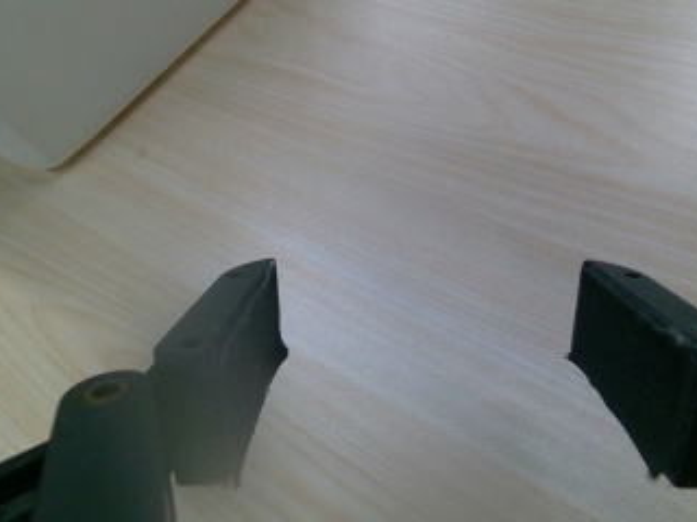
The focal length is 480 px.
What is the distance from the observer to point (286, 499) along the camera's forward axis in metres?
0.149

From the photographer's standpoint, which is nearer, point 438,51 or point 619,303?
point 619,303

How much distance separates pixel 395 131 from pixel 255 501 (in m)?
0.155

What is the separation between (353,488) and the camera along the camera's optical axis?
0.479 feet

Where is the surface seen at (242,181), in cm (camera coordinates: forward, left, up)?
(21.3, 4.6, 3.5)

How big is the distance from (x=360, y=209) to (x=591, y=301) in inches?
4.57

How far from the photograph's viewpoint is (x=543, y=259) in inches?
6.69

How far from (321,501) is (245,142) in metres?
0.156

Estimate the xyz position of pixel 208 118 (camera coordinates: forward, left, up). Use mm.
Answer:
(236, 68, 70)

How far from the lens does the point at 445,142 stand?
203 millimetres

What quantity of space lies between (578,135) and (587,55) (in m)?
0.050

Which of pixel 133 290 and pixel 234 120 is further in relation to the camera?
pixel 234 120

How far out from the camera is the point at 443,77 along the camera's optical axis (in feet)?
0.727

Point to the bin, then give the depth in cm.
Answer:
(42, 66), 20.5 cm

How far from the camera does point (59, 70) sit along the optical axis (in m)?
0.211

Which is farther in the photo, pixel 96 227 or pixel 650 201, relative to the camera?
pixel 96 227

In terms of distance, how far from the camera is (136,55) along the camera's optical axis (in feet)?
0.770

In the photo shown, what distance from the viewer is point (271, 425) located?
0.526 ft
